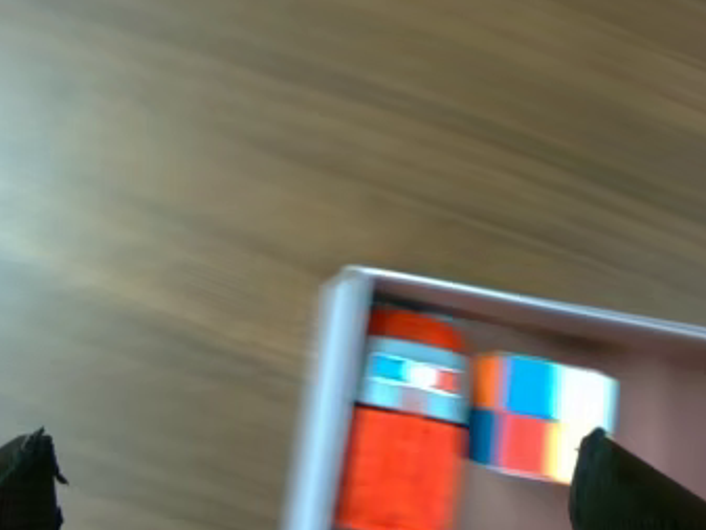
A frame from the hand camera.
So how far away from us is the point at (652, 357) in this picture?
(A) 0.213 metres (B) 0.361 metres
B
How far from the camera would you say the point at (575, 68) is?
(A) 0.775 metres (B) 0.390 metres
B
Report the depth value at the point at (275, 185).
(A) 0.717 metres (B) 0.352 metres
B
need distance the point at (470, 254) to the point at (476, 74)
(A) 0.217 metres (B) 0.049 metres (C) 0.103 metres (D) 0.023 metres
C
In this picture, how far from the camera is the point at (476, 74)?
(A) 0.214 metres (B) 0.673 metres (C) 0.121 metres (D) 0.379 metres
D
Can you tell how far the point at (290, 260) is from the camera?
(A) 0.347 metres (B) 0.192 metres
A
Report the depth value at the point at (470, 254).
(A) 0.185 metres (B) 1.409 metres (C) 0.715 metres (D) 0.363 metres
D
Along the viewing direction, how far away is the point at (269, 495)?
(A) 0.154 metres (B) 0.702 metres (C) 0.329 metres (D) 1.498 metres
C
